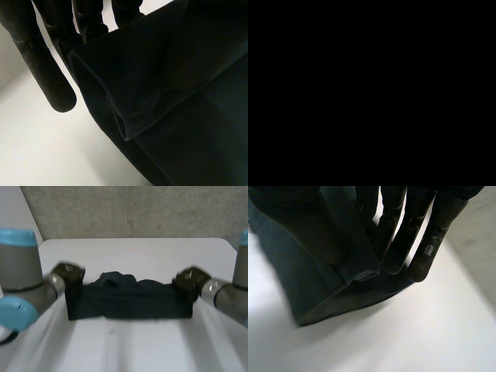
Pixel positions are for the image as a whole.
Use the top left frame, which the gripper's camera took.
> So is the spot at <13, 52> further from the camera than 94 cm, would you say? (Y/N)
N
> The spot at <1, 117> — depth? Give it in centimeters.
54.5
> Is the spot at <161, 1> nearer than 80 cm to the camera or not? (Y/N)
Y
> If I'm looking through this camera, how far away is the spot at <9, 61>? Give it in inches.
23.8
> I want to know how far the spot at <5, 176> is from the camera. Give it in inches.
14.7
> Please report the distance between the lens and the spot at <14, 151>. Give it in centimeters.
41.1
